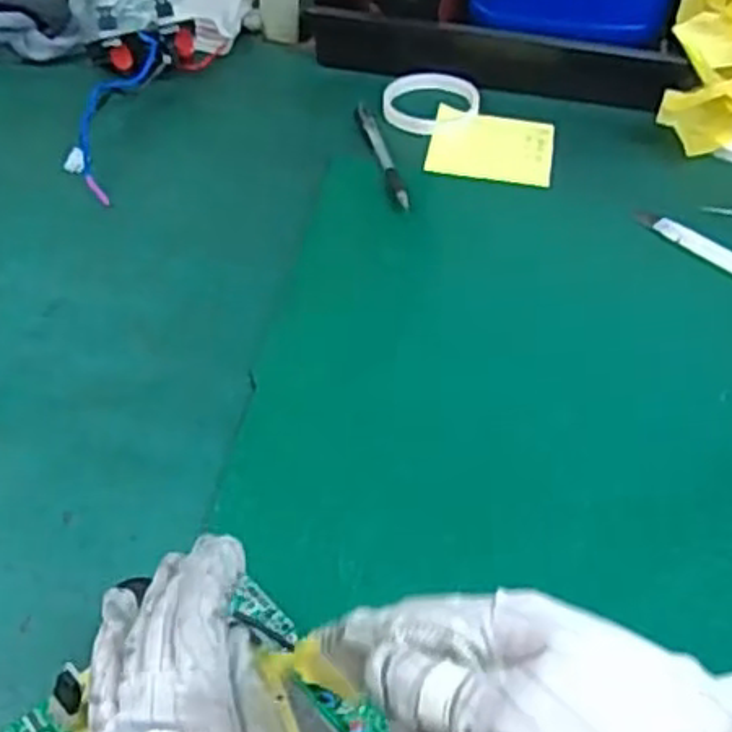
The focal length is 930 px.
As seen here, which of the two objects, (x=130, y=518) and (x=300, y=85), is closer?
(x=130, y=518)

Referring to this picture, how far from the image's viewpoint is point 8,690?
0.482 metres

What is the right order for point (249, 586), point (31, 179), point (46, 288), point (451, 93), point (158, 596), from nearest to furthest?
point (158, 596) < point (249, 586) < point (46, 288) < point (31, 179) < point (451, 93)

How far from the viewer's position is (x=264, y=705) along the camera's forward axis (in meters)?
0.391

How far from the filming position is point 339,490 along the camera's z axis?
1.879 ft

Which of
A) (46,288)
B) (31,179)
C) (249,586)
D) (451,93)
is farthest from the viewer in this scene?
(451,93)

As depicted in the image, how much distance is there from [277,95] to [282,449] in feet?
1.332

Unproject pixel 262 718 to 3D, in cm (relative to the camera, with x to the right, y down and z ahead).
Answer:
(-4.2, 14.4, 38.7)

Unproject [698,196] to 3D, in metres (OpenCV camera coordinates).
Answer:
(0.284, -0.145, 0.782)

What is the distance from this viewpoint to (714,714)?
244 millimetres

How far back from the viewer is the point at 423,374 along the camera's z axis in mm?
633

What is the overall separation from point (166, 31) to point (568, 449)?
53.6 centimetres

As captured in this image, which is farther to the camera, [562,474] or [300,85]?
[300,85]

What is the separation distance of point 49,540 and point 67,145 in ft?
1.252

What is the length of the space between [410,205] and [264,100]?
197mm

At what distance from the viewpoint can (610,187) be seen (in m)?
0.786

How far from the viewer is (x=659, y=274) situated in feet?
2.332

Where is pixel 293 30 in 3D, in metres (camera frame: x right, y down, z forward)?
(-0.071, -0.329, 0.914)

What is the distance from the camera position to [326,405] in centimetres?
61.3

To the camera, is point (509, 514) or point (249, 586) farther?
point (509, 514)

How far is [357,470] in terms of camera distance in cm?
58.3

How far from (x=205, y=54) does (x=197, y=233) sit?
10.62 inches

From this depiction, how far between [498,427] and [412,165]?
28.2 centimetres
